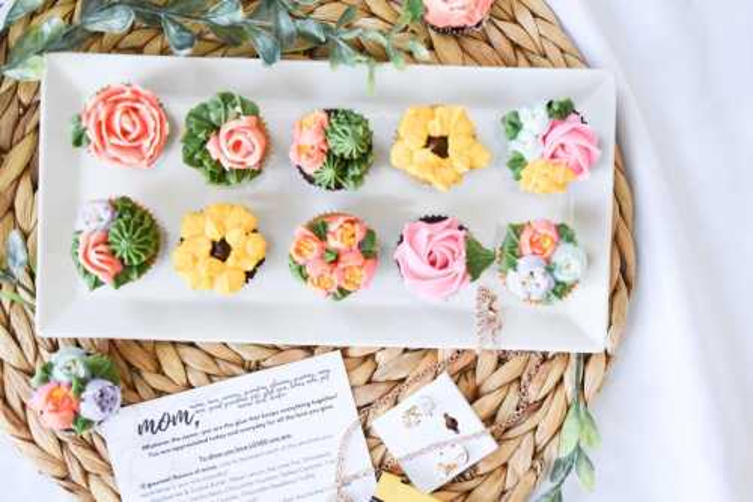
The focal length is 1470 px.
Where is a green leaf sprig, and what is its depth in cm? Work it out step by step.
Location: (574, 443)
Edges: (560, 501), (583, 356)
Apparent span = sqrt((583 - 560)^2 + (501 - 356)^2) = 147 px
Actual span: about 8.1 cm
Distance = focal length * actual span / apparent span = 1470 * 8.1 / 147 = 81.0 cm
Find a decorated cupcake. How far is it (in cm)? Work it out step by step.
Location: (440, 257)
Edges: (395, 252), (491, 263)
Apparent span = sqrt((491 - 395)^2 + (263 - 252)^2) = 97 px
Actual span: about 5.1 cm
Distance = focal length * actual span / apparent span = 1470 * 5.1 / 97 = 77.3 cm
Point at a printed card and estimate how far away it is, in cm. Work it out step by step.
Location: (243, 440)
Edges: (110, 456), (357, 428)
Apparent span = sqrt((357 - 110)^2 + (456 - 428)^2) = 249 px
Actual span: about 13.7 cm
Distance = focal length * actual span / apparent span = 1470 * 13.7 / 249 = 80.9 cm
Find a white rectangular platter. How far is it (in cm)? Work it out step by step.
Location: (298, 204)
Edges: (41, 199), (610, 213)
Apparent span = sqrt((610 - 41)^2 + (213 - 199)^2) = 569 px
Actual span: about 31.0 cm
Distance = focal length * actual span / apparent span = 1470 * 31.0 / 569 = 80.1 cm
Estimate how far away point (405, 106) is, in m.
0.804
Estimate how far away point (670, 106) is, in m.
0.836
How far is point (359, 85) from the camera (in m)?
0.803
